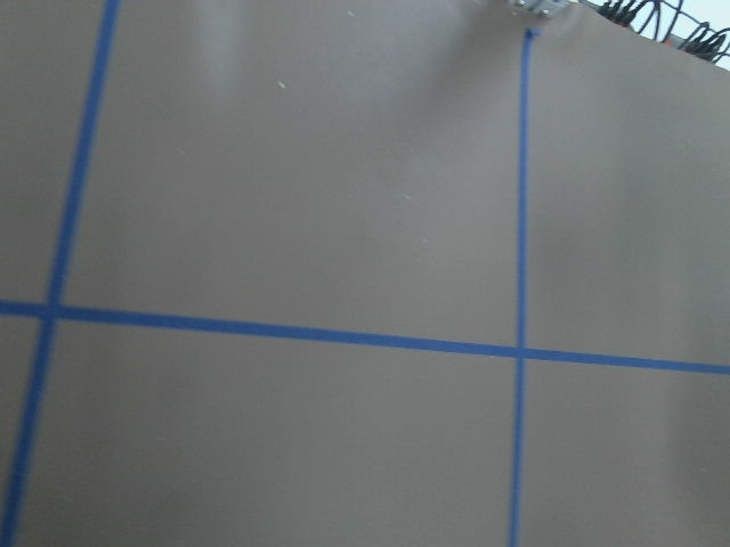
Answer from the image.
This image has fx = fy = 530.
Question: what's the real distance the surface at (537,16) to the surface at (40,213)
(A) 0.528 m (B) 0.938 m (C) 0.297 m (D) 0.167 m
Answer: (A)

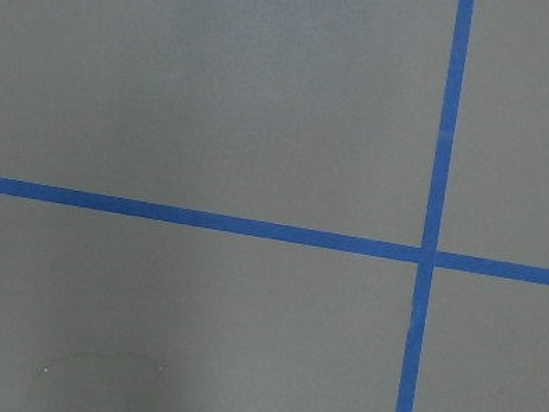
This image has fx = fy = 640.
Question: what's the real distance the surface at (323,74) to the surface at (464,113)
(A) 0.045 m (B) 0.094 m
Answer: (B)

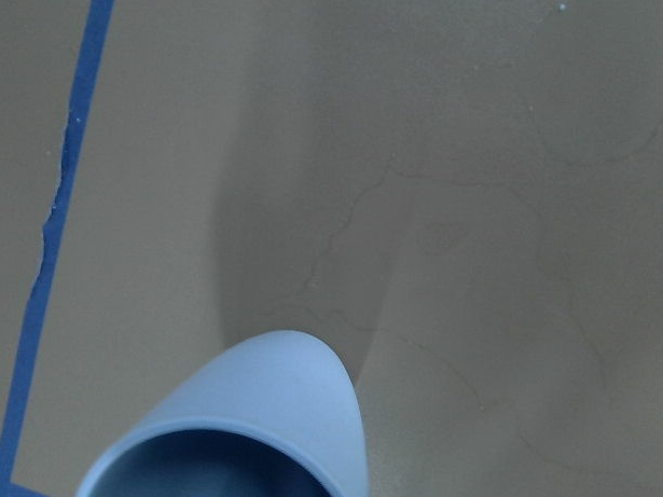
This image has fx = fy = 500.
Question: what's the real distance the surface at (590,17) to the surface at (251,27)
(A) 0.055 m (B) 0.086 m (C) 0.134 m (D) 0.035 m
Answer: (C)

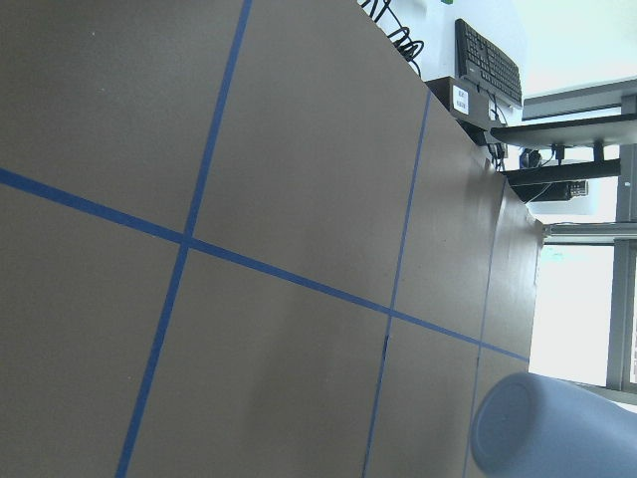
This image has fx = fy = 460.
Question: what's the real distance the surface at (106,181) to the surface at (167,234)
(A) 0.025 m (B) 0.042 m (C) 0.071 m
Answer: (C)

